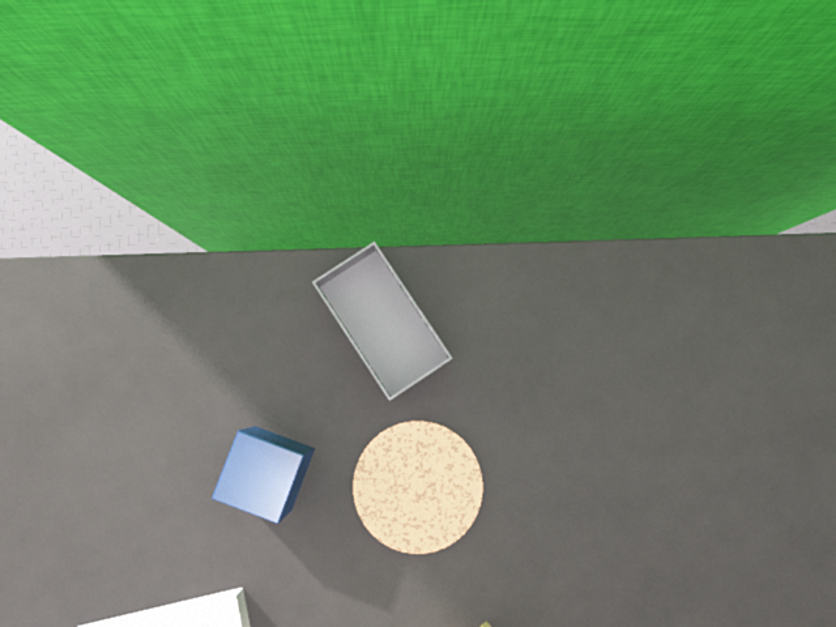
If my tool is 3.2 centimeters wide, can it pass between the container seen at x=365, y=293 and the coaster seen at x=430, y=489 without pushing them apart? No.
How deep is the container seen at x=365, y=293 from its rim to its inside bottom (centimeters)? 2.0 centimeters.
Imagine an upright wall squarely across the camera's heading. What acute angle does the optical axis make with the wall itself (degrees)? 7 deg.
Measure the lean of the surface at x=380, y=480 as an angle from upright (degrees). 90 deg.
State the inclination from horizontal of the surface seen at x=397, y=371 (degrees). 0 deg.
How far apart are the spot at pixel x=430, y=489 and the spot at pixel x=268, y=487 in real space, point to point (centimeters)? 11.2 centimeters.
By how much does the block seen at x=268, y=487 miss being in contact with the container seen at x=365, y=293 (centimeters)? 6.3 centimeters.
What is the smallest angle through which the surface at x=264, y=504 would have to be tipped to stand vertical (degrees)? 90 deg.
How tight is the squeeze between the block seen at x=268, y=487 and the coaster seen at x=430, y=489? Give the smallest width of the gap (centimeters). 3.2 centimeters.
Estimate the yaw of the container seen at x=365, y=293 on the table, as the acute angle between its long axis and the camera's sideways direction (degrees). 56 deg.
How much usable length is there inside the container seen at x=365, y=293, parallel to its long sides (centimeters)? 9.5 centimeters.
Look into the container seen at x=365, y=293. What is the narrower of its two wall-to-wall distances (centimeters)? 4.9 centimeters.
